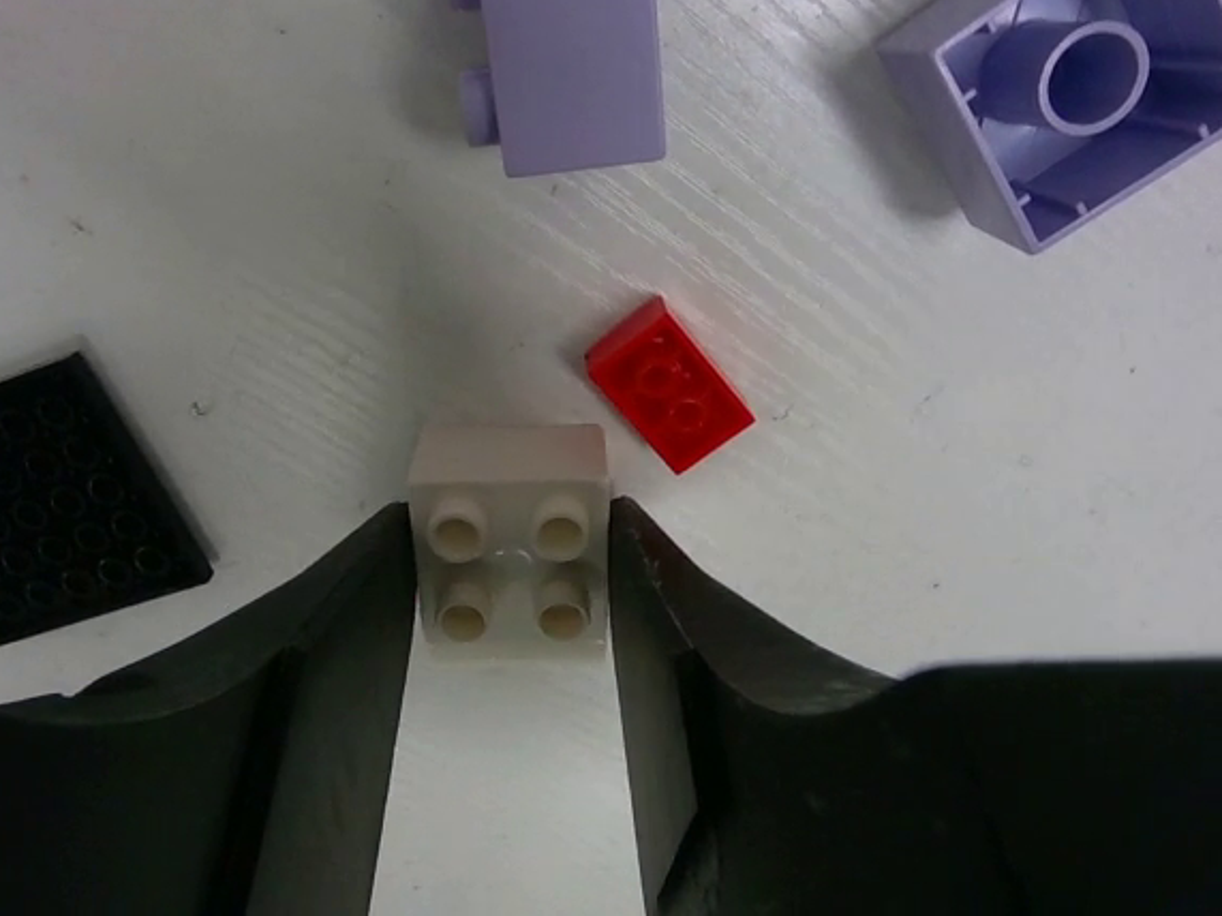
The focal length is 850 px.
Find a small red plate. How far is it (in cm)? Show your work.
Location: (666, 384)
Endpoints: (616, 326), (714, 450)
Apparent size = sqrt((714 - 616)^2 + (450 - 326)^2) = 158 px
Real size: about 2.5 cm
Depth = focal length * real size / apparent size = 850 * 2.5 / 158 = 13.4 cm
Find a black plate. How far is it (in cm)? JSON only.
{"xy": [28, 493], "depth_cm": 15.0}
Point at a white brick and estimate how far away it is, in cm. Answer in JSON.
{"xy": [506, 471], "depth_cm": 13.4}
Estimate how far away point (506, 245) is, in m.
0.134
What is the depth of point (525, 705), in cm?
17.4
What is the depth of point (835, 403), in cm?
14.5
